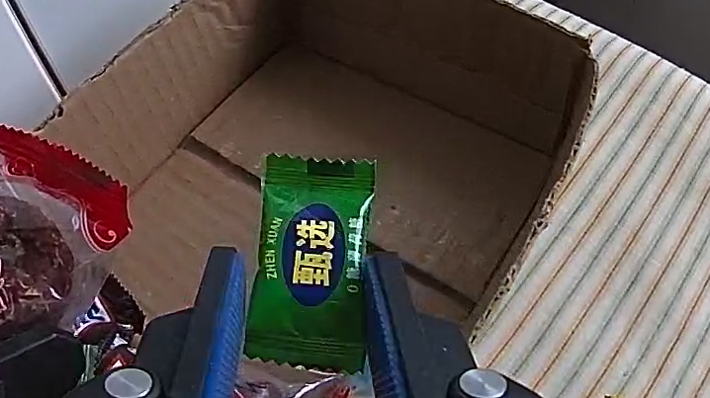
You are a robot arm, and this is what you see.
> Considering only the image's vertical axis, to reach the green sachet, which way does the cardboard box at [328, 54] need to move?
Down.
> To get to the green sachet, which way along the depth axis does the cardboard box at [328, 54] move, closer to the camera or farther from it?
Closer.
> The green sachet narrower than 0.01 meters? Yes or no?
No.
